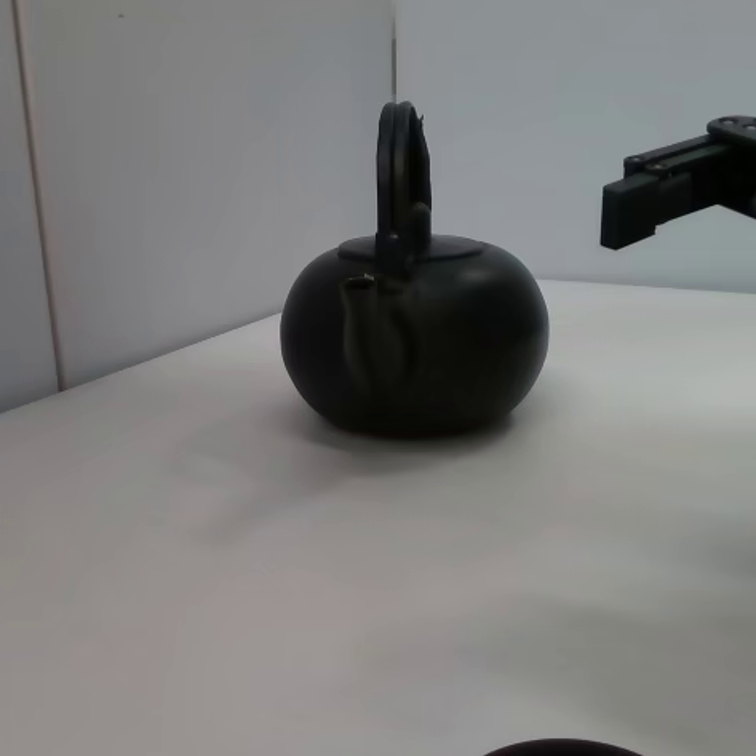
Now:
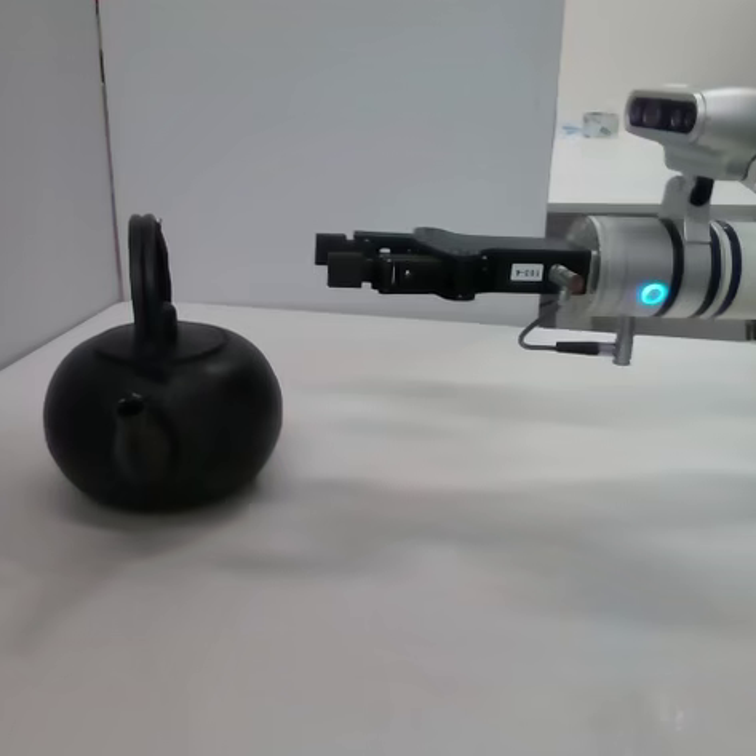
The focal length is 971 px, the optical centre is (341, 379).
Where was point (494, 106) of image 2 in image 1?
out of view
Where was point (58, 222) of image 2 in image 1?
[333, 176]
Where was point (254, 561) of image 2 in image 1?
[497, 491]
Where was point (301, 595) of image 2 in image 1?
[549, 527]
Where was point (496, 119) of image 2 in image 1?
out of view
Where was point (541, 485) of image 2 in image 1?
out of view
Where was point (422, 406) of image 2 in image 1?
[728, 366]
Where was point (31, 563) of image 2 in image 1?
[251, 470]
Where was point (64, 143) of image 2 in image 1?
[345, 93]
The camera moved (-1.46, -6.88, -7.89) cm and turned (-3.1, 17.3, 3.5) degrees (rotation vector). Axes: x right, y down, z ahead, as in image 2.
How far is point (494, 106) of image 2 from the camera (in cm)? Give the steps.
In image 1: out of view, so can't triangulate
Depth ~ 82.0 cm
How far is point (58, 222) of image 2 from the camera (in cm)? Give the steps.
In image 1: (333, 176)
Lens distortion: small
With the camera's turn undone = (333, 176) rotated by (3.1, -17.3, -3.5) degrees = (12, 118)
Shift in y = 118 - 222 = -104 px
Pixels from centre = 118 - 379 = -261 px
Depth = (focal length * move down - pixels from centre * move ahead) / shift = (971 * (-6.88) - (-261) * (-7.89)) / (-104) = (-6680.48 - 2059.29) / (-104) = -8739.77 / (-104) = 84.0 cm
